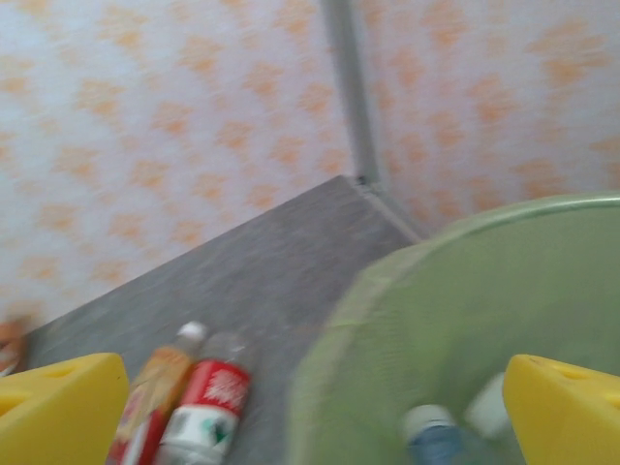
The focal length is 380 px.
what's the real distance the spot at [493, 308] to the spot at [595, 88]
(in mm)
188 mm
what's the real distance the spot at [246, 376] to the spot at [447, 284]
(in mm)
312 mm
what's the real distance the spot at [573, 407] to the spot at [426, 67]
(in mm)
441 mm
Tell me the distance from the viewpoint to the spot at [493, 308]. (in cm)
21.9 cm
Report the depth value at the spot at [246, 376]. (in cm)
43.3 cm
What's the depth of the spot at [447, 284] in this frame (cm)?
19.6 cm
